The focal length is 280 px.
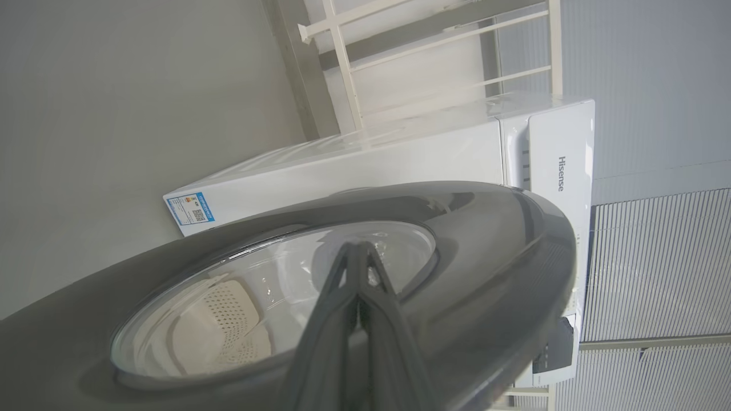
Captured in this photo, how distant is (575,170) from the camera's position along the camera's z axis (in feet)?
1.25

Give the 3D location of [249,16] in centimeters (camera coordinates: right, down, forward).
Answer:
(-36.3, -57.7, 85.3)

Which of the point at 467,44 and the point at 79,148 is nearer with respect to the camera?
the point at 79,148

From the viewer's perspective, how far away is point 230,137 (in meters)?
0.74

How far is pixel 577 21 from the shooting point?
2.896 ft

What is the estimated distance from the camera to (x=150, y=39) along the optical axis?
0.58 meters

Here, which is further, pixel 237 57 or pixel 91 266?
pixel 237 57

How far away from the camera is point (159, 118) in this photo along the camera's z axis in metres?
0.59

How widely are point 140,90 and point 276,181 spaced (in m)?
0.36

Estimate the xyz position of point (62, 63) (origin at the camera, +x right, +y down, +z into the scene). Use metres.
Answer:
(-0.516, -0.233, 0.437)

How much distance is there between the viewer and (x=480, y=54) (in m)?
0.95

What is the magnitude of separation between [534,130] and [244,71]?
78.7cm

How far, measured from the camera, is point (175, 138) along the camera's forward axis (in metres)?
0.62

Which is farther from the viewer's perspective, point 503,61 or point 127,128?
point 503,61

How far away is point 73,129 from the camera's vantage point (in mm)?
447

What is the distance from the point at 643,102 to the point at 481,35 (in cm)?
63.4

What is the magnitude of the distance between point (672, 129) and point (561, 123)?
105.3 cm
